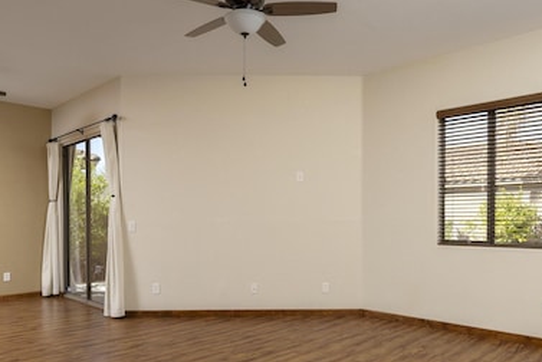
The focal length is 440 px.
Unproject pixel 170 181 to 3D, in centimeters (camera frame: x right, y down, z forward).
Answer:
(-128, 3, 566)

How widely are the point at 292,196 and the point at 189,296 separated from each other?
183 cm

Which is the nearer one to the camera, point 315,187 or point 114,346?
point 114,346

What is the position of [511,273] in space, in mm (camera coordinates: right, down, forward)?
(2413, 938, 4347)

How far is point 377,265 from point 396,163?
4.17 ft

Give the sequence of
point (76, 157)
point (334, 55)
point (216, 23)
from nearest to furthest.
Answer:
point (216, 23)
point (334, 55)
point (76, 157)

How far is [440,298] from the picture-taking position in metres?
4.83

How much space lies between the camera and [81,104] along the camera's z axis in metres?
6.71

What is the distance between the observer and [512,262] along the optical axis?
4.35 meters

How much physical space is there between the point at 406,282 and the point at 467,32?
2743mm

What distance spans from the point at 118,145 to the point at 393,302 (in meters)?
3.96

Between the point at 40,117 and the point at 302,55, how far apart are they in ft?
15.7

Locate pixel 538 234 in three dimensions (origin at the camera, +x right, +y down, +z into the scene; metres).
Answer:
(2.62, 0.54, 4.28)

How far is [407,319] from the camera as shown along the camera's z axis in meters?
5.06

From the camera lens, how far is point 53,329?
15.8 feet

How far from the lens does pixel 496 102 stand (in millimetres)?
4593

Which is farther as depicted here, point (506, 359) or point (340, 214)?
point (340, 214)

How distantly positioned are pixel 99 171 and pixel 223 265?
2415 millimetres

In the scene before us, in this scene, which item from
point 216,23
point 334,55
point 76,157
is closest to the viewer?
point 216,23

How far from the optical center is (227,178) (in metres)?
5.66

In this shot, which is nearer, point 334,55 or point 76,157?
point 334,55

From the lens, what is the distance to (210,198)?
5634 mm

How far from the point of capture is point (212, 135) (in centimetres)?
572
